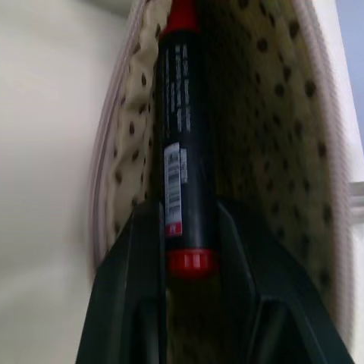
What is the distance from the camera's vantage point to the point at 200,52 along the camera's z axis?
0.372 feet

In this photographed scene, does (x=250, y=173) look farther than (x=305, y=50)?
Yes

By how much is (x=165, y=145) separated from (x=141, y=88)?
0.076 feet

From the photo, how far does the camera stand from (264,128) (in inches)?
4.09

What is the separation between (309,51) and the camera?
0.271 ft

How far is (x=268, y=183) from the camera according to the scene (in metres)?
0.10

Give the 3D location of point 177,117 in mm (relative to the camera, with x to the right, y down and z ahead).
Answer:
(-2, -23, 106)

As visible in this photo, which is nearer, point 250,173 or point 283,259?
point 283,259

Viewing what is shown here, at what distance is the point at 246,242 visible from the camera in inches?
2.88

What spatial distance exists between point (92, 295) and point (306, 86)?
0.08m

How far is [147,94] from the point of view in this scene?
0.361 ft

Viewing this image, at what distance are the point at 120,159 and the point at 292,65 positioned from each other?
0.191 ft

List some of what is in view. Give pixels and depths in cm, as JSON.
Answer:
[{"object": "red marker", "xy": [183, 163], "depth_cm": 9.9}]

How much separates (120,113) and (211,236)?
1.99 inches

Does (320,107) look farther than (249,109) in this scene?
No

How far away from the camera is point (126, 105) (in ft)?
0.33

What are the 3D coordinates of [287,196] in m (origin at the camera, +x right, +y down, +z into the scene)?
(0.031, 0.004, 0.091)

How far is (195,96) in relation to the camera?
10.9 cm
